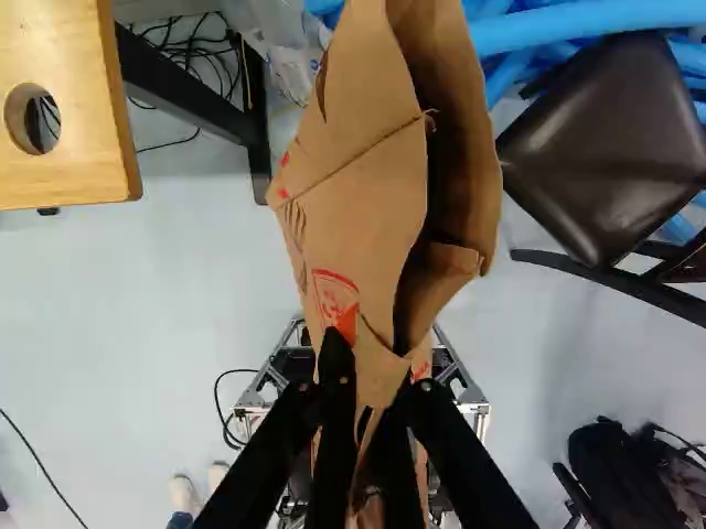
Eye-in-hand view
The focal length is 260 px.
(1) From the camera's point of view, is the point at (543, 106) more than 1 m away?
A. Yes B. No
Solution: B
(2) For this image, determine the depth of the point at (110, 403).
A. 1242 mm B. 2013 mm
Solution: A
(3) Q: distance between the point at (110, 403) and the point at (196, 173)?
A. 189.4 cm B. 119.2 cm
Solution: B
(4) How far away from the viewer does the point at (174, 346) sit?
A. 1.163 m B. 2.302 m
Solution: A
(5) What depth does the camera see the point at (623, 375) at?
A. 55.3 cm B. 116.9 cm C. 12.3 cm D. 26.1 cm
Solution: B
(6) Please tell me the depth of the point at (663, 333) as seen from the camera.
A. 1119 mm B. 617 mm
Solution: A
